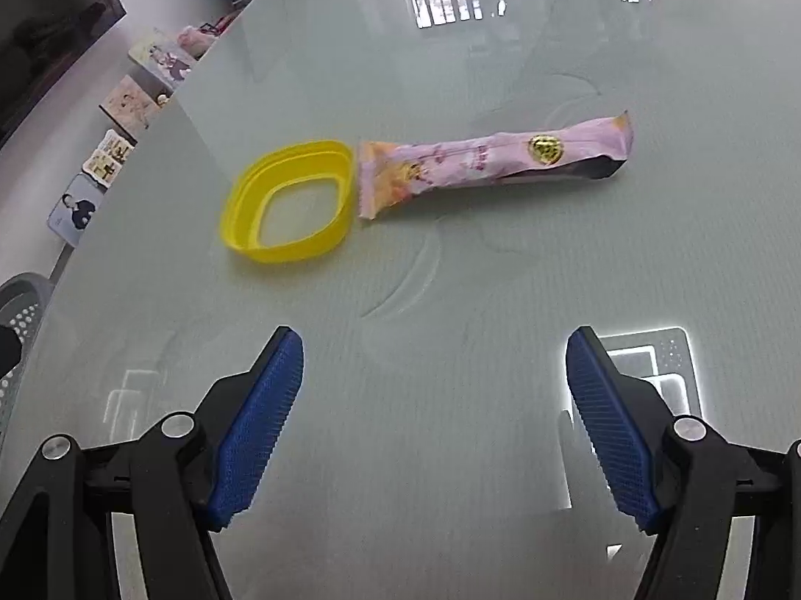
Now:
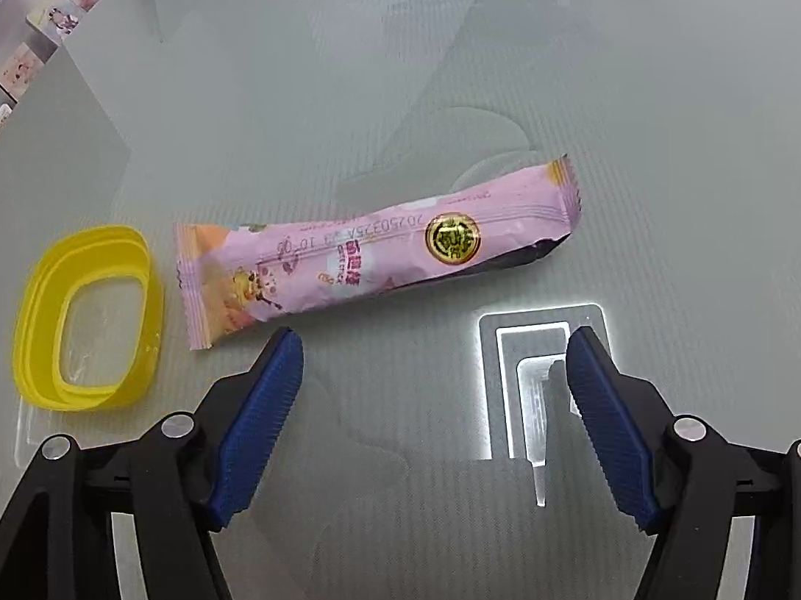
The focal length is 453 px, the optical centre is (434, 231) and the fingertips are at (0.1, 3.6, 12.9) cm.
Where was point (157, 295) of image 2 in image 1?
[352, 184]
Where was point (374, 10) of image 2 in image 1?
[456, 52]
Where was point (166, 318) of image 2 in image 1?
[353, 197]
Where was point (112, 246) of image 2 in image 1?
[315, 157]
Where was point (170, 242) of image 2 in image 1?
[355, 151]
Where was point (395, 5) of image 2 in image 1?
[475, 47]
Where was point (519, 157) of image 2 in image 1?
[590, 100]
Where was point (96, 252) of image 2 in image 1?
[298, 162]
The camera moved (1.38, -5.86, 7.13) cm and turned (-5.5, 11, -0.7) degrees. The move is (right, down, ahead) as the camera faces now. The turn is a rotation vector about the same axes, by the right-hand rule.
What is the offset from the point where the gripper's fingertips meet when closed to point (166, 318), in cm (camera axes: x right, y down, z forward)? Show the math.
Match in image 1: (353, 197)
Lens distortion: too large to triangulate
Depth: about 14.0 cm
Right of the camera: about -9.6 cm
Down from the camera: about 3.2 cm
Offset = (right, down, depth) - fingertips = (-9.6, 3.2, 14.0) - (0.1, 3.6, 12.9) = (-9.7, -0.4, 1.1) cm
Would the fingertips close on that exact spot? no
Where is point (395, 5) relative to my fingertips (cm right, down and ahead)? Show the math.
Match in image 1: (475, 47)
Lens distortion: too large to triangulate
Depth: about 24.4 cm
Right of the camera: about -2.3 cm
Down from the camera: about -13.4 cm
Offset = (right, down, depth) - fingertips = (-2.3, -13.4, 24.4) - (0.1, 3.6, 12.9) = (-2.4, -17.0, 11.5) cm
Would the fingertips close on that exact spot? no
